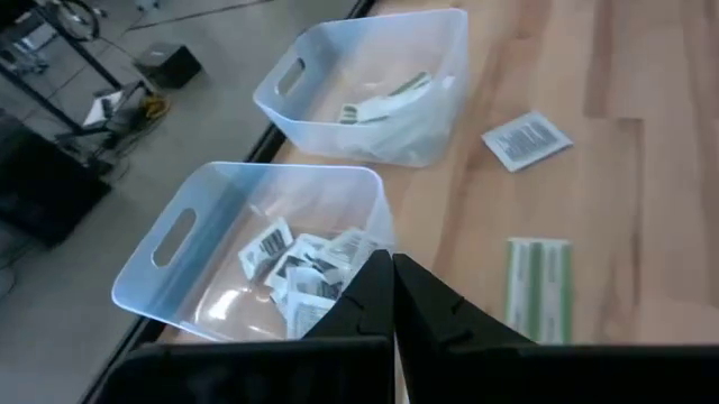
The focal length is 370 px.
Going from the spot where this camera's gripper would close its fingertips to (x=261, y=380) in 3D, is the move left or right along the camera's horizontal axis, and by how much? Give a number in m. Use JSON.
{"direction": "left", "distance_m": 0.020}

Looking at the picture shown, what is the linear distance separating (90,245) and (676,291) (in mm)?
2474

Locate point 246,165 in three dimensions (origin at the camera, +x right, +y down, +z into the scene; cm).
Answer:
(-9.8, -3.3, 30.6)

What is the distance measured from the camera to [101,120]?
8.627ft

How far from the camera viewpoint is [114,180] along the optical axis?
2343mm

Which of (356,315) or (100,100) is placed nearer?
(356,315)

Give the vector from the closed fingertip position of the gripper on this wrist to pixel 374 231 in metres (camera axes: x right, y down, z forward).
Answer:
(-0.002, -0.001, 0.133)

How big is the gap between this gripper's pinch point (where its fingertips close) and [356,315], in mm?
44

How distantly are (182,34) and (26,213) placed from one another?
7.260ft

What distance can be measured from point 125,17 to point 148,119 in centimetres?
196.3

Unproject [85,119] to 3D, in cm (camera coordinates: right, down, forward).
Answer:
(-207.3, -64.1, 269.5)

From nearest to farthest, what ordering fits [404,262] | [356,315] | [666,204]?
[356,315], [404,262], [666,204]

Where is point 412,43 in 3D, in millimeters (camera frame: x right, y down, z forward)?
(55, -178, 399)

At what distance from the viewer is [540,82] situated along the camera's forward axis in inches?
14.01

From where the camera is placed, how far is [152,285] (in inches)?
11.80

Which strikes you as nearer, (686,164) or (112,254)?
(686,164)

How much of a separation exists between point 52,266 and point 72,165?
595 millimetres

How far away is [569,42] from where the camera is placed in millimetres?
376

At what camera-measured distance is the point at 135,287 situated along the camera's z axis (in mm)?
285

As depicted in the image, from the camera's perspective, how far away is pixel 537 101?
13.50 inches

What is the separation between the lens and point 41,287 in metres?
1.93

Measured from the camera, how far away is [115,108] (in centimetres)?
266.5

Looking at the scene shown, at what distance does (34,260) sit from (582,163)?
2799mm

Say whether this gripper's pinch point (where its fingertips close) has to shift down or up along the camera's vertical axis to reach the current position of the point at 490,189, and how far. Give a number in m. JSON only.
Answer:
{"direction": "up", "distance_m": 0.032}

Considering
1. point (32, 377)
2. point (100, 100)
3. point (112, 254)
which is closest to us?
point (32, 377)

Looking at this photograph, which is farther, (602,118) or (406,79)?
(406,79)

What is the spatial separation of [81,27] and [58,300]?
233.7 cm
